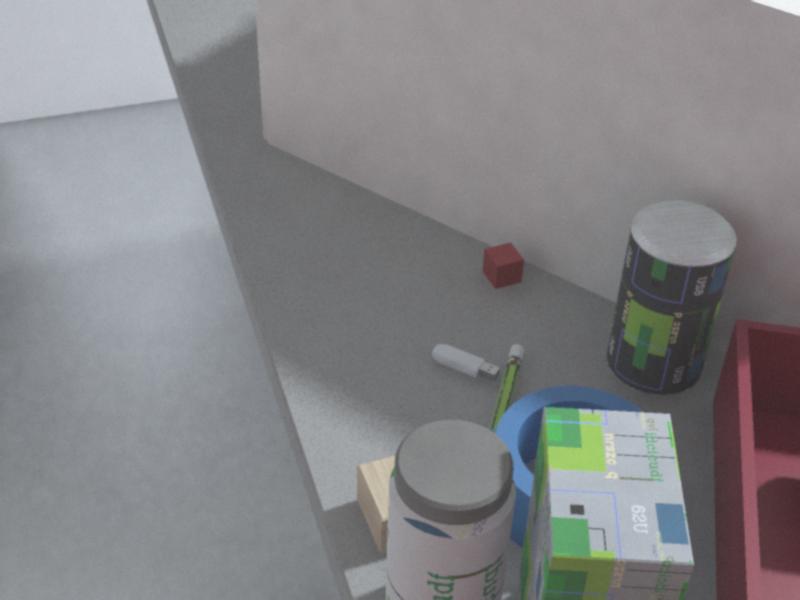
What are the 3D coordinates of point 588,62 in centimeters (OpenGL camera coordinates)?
(12.4, 15.6, -78.5)

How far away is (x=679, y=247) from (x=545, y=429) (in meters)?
0.214

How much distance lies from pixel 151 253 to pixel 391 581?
1555mm

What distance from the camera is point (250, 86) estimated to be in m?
1.101

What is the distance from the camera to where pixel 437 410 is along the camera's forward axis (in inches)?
31.41

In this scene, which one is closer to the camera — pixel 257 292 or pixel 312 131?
pixel 257 292

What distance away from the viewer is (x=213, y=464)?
1748 millimetres

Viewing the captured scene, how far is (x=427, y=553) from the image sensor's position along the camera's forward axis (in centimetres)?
59.2

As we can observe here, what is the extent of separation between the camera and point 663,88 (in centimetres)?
76.1

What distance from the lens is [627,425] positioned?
0.579 meters

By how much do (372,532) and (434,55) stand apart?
351mm

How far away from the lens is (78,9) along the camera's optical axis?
230.1 centimetres

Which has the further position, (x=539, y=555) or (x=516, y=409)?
(x=516, y=409)

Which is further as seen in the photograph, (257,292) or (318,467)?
(257,292)

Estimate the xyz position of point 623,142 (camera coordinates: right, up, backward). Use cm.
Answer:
(15.0, 10.6, -80.3)

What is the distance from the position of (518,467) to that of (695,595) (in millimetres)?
126

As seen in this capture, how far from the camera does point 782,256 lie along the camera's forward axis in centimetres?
77.5
